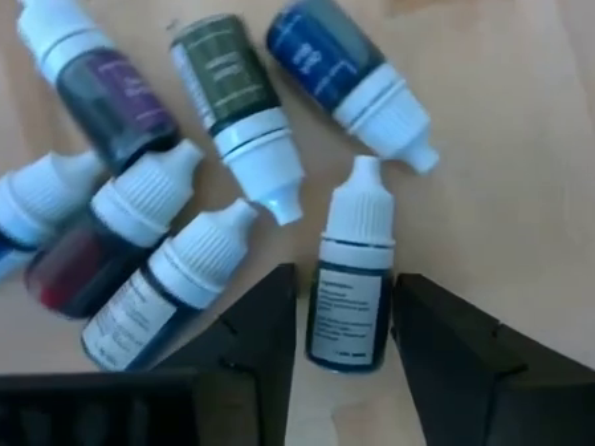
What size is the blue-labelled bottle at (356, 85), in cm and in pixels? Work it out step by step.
Physical size ≈ 4.9 cm
Opposite edges: (286, 8), (432, 168)
Size in the image = √((432 - 286)² + (168 - 8)²) = 217 px
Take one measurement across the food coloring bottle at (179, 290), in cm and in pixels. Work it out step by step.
Physical size ≈ 1.6 cm
Opposite edges: (148, 261), (200, 310)
Size in the image = √((200 - 148)² + (310 - 261)²) = 71 px
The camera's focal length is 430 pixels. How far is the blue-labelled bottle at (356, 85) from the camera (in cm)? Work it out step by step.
Distance = focal length · physical size / size in the image = 430 · 4.9 / 217 = 9.7 cm
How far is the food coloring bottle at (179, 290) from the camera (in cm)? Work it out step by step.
Distance = focal length · physical size / size in the image = 430 · 1.6 / 71 = 9.7 cm
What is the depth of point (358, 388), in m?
0.114
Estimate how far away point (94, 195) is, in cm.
10.3
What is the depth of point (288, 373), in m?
0.083
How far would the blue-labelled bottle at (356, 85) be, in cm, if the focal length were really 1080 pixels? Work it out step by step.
Distance = focal length · physical size / size in the image = 1080 · 4.9 / 217 = 24.4 cm
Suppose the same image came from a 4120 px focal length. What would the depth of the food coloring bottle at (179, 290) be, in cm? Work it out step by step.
Distance = focal length · physical size / size in the image = 4120 · 1.6 / 71 = 92.8 cm
